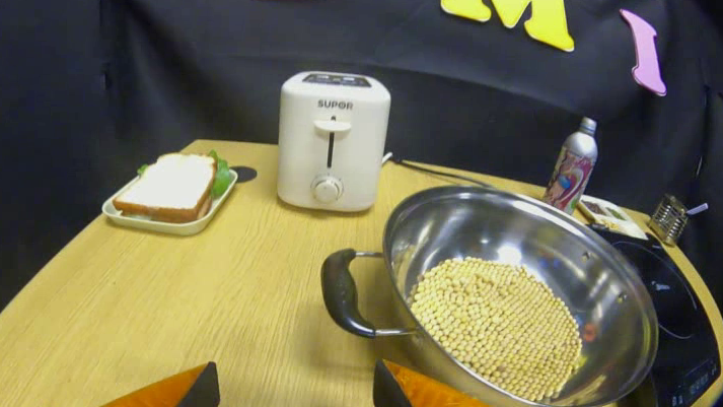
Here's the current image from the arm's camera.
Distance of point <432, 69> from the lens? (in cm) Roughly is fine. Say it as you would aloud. Fifty-nine centimetres
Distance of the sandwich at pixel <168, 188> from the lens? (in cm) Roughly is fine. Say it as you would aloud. Thirty centimetres
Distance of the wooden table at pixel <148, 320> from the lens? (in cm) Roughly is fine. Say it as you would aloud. Nineteen centimetres
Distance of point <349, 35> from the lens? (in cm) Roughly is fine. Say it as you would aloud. Fifty-four centimetres
